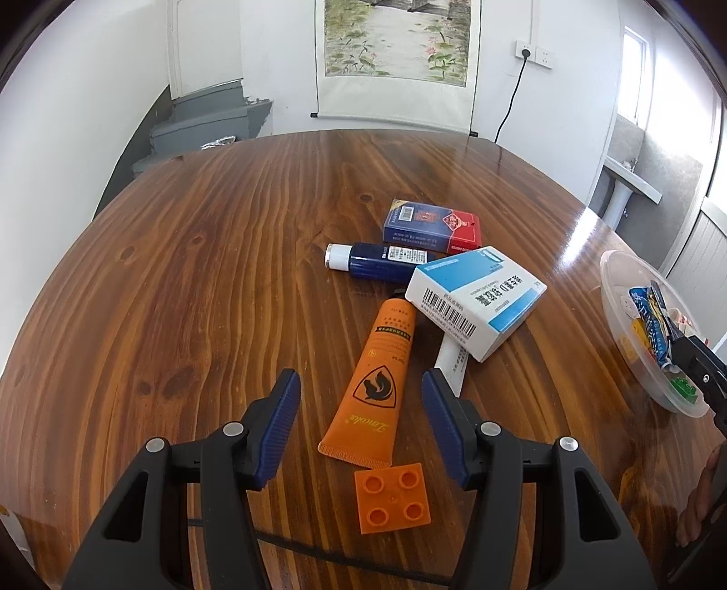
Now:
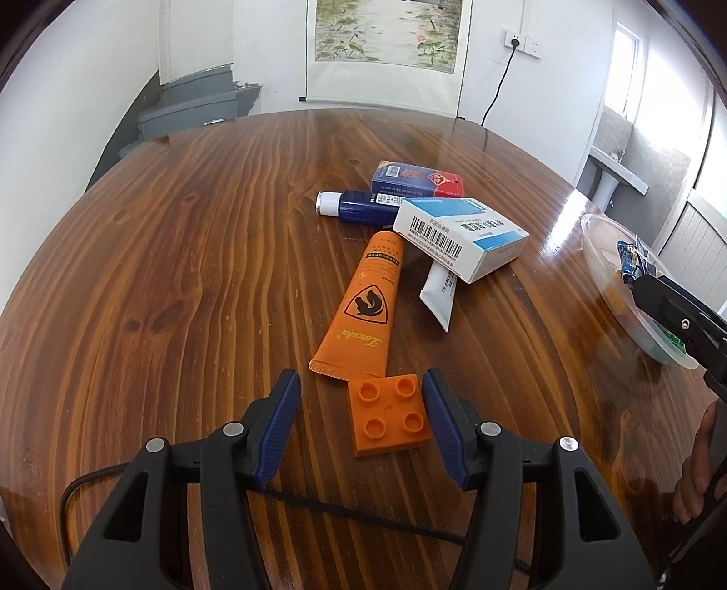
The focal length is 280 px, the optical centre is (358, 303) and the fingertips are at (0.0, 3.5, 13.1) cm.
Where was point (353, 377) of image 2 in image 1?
[360, 462]
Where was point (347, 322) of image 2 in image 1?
[356, 406]
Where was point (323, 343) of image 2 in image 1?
[332, 427]
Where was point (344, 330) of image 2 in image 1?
[352, 415]
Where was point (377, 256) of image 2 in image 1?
[388, 330]
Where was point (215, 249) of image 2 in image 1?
[222, 307]
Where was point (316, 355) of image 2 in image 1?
[325, 438]
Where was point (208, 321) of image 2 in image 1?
[218, 391]
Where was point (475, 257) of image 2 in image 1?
[489, 339]
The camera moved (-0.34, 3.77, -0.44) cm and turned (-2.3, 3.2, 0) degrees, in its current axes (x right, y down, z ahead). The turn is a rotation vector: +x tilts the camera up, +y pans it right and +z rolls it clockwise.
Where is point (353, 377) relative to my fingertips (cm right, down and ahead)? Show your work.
In image 1: (360, 462)
Lens distortion: too large to triangulate
Depth ≈ 12.9 cm
Right of the camera = (x − centre x) × depth ÷ focal length = (353 − 358) × 12.9 ÷ 280 = -0.2 cm
Down from the camera = (y − centre y) × depth ÷ focal length = (377 − 303) × 12.9 ÷ 280 = 3.4 cm
From the fingertips = (right, down, depth) − fingertips = (-0.2, 3.4, 12.9) − (0.0, 3.5, 13.1) = (-0.2, -0.1, -0.2) cm
Between the fingers? yes
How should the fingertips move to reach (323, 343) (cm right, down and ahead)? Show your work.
In image 1: (332, 427)
Lens distortion: too large to triangulate
Depth ≈ 13.9 cm
Right of the camera = (x − centre x) × depth ÷ focal length = (323 − 358) × 13.9 ÷ 280 = -1.7 cm
Down from the camera = (y − centre y) × depth ÷ focal length = (343 − 303) × 13.9 ÷ 280 = 2.0 cm
From the fingertips = (right, down, depth) − fingertips = (-1.7, 2.0, 13.9) − (0.0, 3.5, 13.1) = (-1.7, -1.5, 0.8) cm
Between the fingers? maybe
